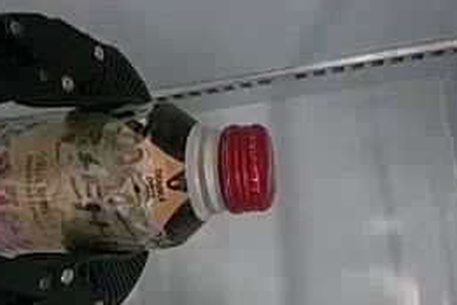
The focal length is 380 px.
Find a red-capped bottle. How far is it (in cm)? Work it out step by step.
Position in the image: (79, 181)
Edges: (111, 114), (116, 249)
Size in the image = sqrt((116 - 111)^2 + (249 - 114)^2) = 135 px
Real size ≈ 5.5 cm
Depth = focal length * real size / size in the image = 380 * 5.5 / 135 = 15.5 cm
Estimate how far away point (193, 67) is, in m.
0.267
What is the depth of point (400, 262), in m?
0.283
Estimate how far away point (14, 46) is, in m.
0.114
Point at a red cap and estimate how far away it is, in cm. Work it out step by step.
Position in the image: (247, 165)
Edges: (246, 127), (246, 211)
Size in the image = 211 - 127 = 84 px
Real size ≈ 3.2 cm
Depth = focal length * real size / size in the image = 380 * 3.2 / 84 = 14.5 cm
